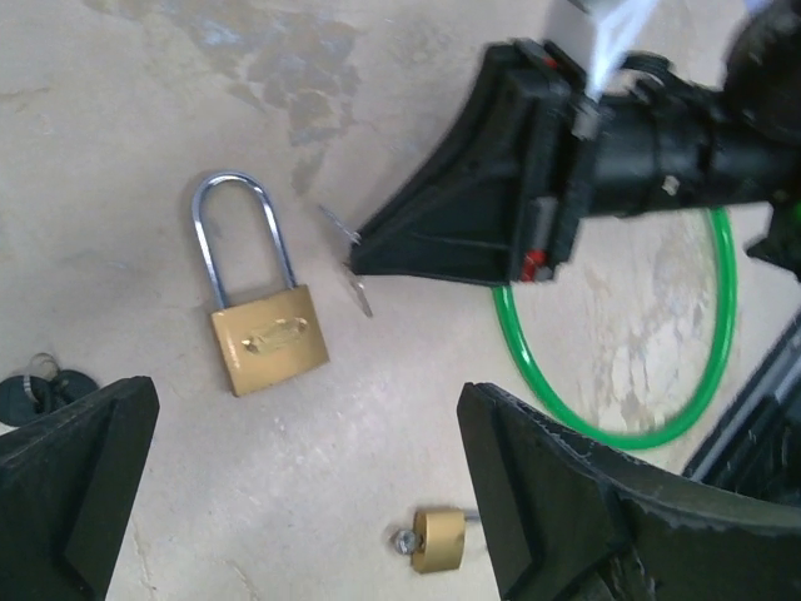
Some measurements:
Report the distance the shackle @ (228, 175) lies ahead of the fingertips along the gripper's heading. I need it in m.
0.165 m
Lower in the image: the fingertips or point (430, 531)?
point (430, 531)
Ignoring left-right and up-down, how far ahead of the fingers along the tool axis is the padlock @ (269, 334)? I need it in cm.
9.5 cm
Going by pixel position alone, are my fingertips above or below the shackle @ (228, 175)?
below
